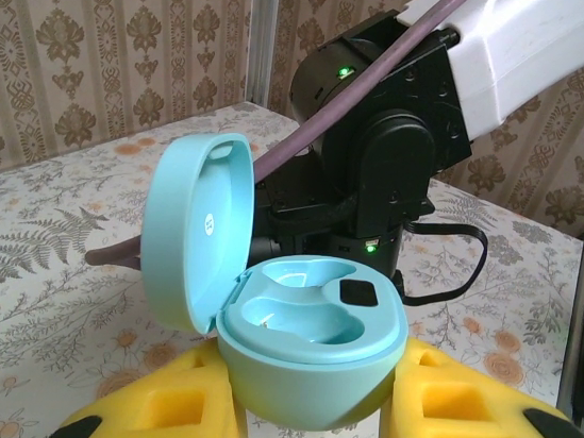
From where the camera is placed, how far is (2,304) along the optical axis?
39.8 cm

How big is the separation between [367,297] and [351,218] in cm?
10.2

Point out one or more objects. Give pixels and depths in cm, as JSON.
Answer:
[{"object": "teal charging case", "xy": [311, 347], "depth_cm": 7.1}]

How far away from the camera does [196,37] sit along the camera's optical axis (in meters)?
0.792

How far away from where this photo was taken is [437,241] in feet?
1.908

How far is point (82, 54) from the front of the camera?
63.5 centimetres

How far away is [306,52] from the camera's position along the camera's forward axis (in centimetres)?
87.4

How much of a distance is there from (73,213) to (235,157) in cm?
49.2

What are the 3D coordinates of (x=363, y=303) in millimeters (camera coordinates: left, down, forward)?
(-15, 18, 89)

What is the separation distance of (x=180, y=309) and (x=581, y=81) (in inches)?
28.77

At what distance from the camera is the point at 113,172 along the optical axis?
2.014ft

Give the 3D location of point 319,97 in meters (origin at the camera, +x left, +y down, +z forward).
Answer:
(-0.012, -0.054, 0.183)

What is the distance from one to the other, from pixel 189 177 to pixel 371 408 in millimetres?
52

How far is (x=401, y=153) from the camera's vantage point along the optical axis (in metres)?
0.167

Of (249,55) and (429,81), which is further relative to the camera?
(249,55)

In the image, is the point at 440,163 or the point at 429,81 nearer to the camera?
the point at 429,81

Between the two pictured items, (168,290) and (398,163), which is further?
(398,163)

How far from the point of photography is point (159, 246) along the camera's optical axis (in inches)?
2.67
